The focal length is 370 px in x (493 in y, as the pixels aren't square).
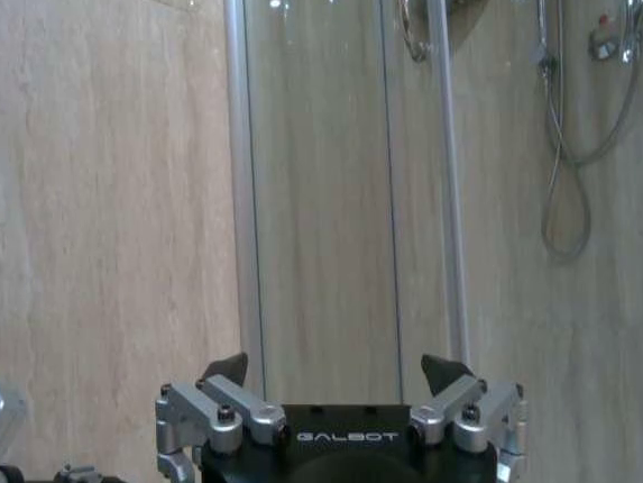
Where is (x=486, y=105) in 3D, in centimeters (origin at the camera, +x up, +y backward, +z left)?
(33.6, -120.1, -54.2)

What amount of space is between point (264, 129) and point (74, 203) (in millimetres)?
338

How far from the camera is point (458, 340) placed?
463mm

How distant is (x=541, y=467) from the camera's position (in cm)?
106.3

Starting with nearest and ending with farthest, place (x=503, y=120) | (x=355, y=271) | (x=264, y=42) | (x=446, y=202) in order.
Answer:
1. (x=446, y=202)
2. (x=355, y=271)
3. (x=264, y=42)
4. (x=503, y=120)

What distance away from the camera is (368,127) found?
53.0cm

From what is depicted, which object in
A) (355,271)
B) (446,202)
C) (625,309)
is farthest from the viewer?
(625,309)

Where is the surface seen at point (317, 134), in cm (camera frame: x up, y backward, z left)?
(13.4, -60.7, 0.7)

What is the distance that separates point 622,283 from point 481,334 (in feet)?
1.25

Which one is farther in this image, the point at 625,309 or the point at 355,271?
the point at 625,309

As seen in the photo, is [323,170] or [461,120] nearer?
[323,170]

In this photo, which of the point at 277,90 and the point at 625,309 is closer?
the point at 277,90

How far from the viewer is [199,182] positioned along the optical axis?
72.3 centimetres

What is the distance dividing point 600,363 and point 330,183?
878 millimetres

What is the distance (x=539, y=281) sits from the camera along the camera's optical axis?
3.531 ft

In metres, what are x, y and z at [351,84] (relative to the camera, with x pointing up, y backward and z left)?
(0.178, -0.555, -0.047)

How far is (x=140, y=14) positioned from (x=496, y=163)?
1.03m

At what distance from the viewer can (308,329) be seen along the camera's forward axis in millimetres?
611

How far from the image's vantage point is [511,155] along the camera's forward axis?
1141mm

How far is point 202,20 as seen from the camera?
29.31 inches

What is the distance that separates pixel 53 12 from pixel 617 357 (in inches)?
52.84

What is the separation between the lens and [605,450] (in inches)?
37.76

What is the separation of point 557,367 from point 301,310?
83.8 cm
